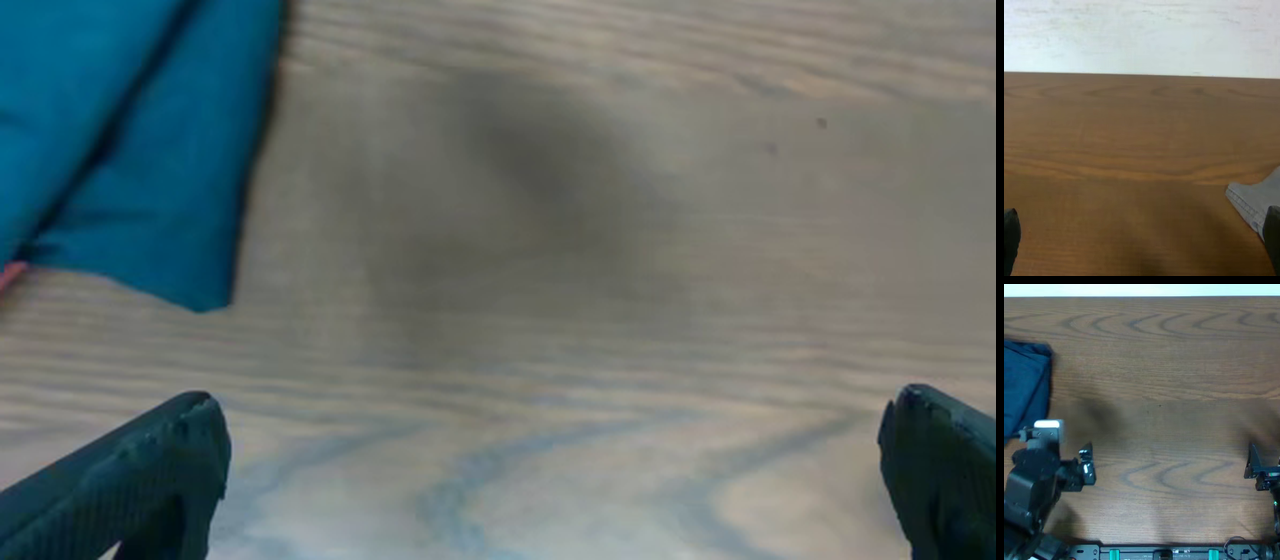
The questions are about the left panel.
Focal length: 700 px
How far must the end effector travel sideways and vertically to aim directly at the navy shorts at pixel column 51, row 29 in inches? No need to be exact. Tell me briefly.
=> 8 inches left and 0 inches up.
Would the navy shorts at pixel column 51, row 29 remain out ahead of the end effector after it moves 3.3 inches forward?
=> yep
